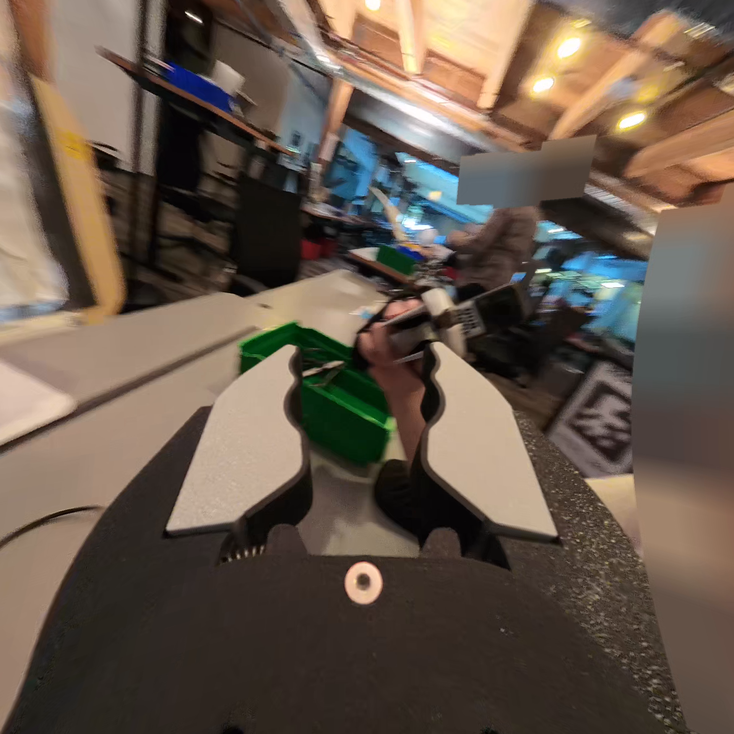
Seen from the camera, point (164, 123) lies at a depth of 197 cm.
Going straight from point (25, 437) to point (684, 129) covers 638 cm.
In this image, the depth of point (25, 437) is roughly 35 cm.
From the lens, point (604, 14) is about 181 cm away.
The photo places point (684, 129) at a depth of 386 cm.
The actual distance between point (604, 14) and point (164, 123) is close to 274 cm.
